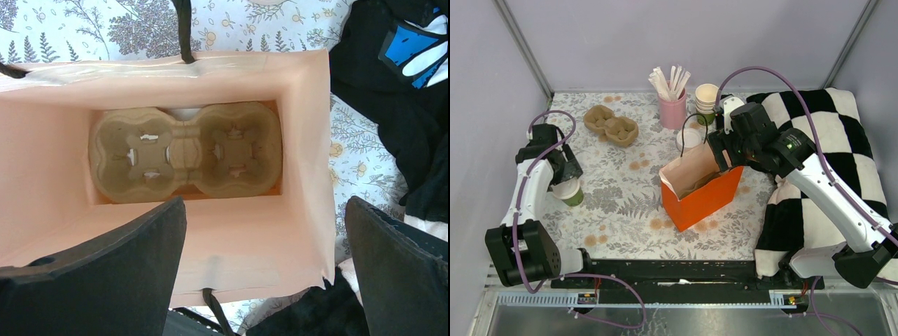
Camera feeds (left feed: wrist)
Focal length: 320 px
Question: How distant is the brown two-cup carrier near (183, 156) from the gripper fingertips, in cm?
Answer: 23.0 cm

